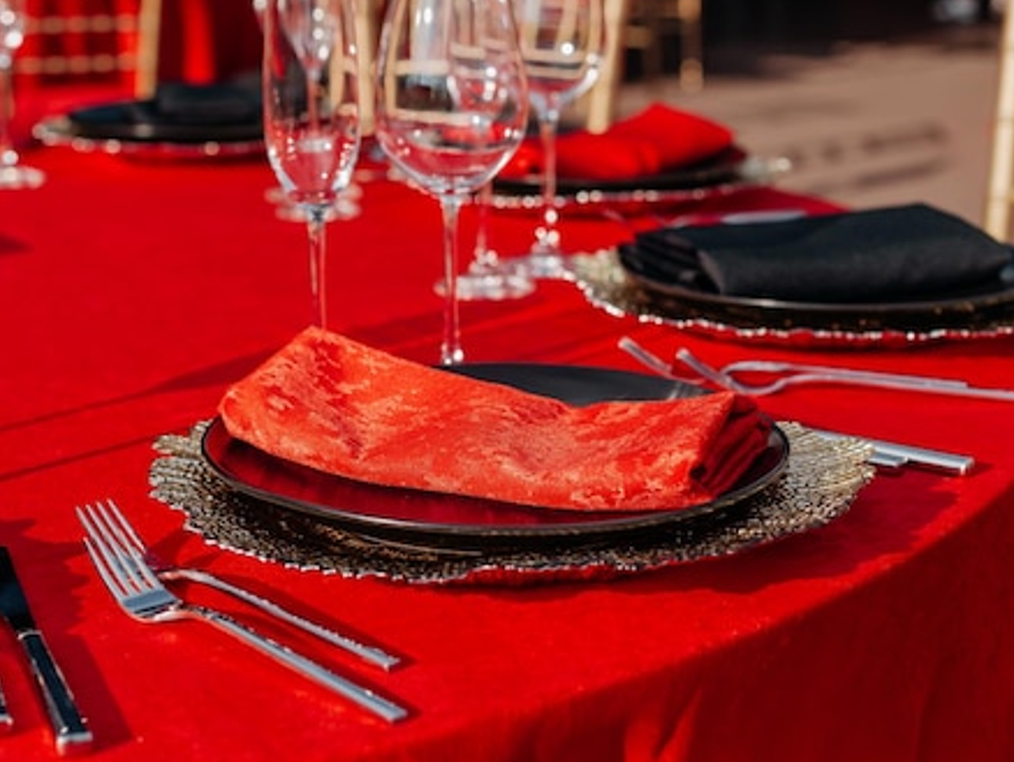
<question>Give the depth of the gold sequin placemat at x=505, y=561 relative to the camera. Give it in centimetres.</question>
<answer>125.8 centimetres.</answer>
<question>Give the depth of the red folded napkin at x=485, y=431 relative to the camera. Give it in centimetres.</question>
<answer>134.9 centimetres.</answer>
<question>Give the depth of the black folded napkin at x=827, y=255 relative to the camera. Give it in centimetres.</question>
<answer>168.2 centimetres.</answer>
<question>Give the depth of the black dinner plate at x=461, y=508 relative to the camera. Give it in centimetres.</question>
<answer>130.2 centimetres.</answer>
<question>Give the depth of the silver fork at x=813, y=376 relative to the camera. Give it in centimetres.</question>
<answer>157.3 centimetres.</answer>
